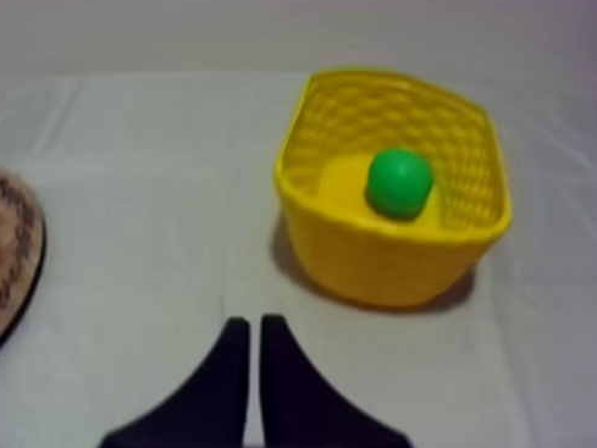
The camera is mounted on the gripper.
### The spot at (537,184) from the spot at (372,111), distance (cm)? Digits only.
23

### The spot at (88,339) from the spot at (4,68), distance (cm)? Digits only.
49

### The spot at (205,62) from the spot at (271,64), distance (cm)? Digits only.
9

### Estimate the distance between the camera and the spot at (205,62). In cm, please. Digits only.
62

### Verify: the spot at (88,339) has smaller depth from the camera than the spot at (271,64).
Yes

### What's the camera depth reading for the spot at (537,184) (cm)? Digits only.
51

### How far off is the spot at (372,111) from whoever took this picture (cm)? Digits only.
47

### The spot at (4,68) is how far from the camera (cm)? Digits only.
58

